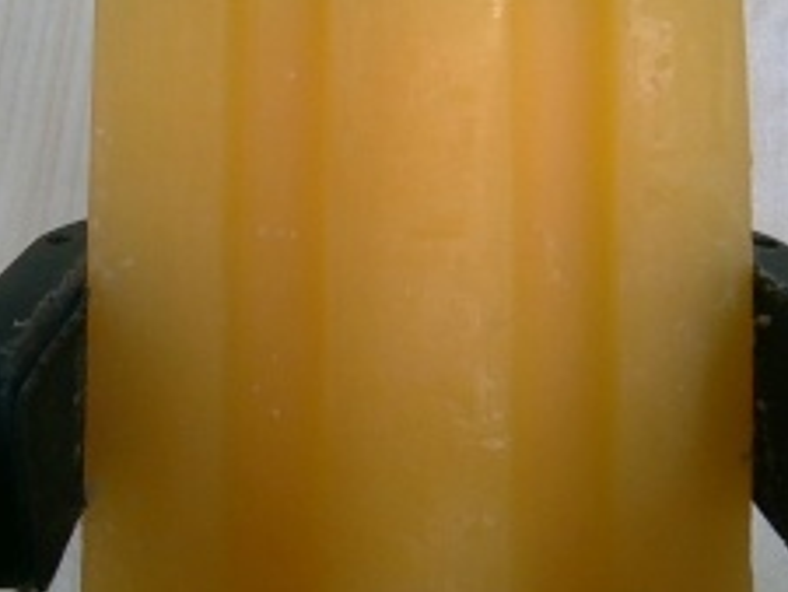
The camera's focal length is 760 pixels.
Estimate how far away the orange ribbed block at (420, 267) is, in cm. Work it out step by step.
Physical size ≈ 6.7 cm
Opposite edges: (89, 267), (751, 267)
Size in the image = 751 - 89 = 662 px
Distance = focal length × physical size / size in the image = 760 × 6.7 / 662 = 7.7 cm
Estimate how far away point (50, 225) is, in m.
0.204
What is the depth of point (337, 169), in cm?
7.5
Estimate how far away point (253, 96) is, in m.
0.077
